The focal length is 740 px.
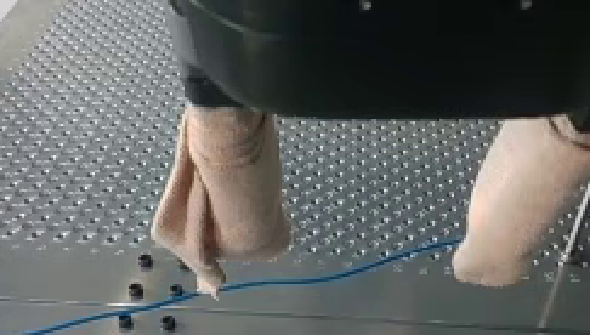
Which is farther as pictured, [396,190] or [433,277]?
[396,190]

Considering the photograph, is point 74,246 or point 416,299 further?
point 74,246

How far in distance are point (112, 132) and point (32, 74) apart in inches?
5.75

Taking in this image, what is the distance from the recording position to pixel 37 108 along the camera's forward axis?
2.446 feet

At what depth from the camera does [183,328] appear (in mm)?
527

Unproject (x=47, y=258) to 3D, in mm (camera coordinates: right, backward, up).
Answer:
(-191, -582, -71)

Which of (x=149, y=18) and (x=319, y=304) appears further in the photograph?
(x=149, y=18)

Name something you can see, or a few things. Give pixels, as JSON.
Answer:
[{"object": "blue cable", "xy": [326, 280]}]

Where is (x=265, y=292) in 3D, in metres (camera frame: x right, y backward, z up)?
(-0.022, -0.554, -0.094)

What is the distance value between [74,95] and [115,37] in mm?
126

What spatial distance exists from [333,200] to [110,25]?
0.402 meters

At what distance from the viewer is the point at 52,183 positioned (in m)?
0.654

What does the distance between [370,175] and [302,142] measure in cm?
8.0

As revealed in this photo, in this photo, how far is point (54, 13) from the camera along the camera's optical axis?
0.907 meters

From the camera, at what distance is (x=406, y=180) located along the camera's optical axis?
26.12 inches

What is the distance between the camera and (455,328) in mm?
528

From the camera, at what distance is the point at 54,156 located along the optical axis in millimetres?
684

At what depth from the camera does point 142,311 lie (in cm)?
53.9
